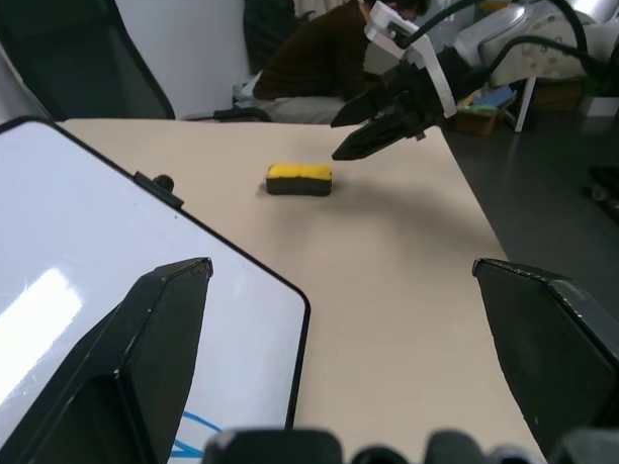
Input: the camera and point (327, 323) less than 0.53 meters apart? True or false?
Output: true
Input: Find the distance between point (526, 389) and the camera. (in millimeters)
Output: Approximately 78 millimeters.
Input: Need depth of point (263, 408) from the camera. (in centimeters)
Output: It's about 19.4 centimeters away.
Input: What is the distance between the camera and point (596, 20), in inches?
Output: It's about 10.9 inches away.
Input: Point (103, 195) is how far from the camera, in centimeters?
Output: Roughly 21.7 centimeters.
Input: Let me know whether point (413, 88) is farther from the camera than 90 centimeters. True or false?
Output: false
